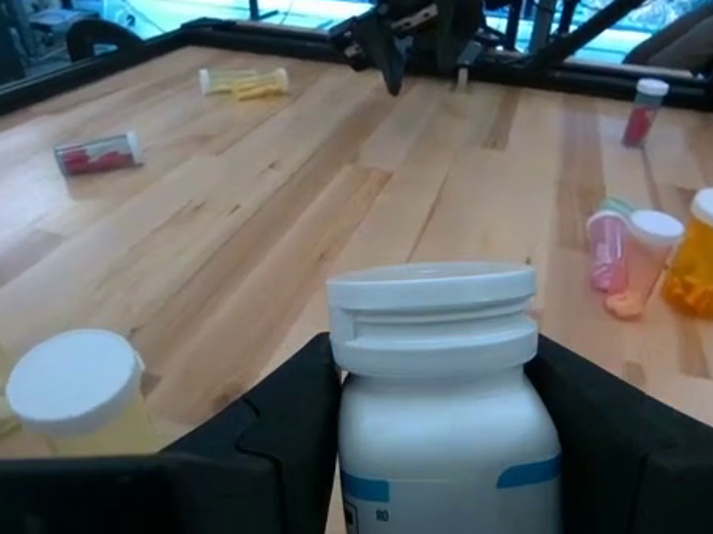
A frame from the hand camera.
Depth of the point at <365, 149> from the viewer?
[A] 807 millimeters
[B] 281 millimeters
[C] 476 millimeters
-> [C] 476 millimeters
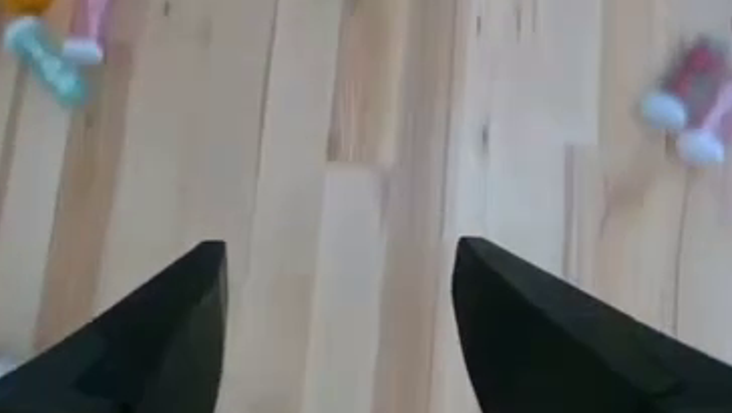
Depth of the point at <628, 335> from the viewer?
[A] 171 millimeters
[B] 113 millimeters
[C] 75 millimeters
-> [C] 75 millimeters
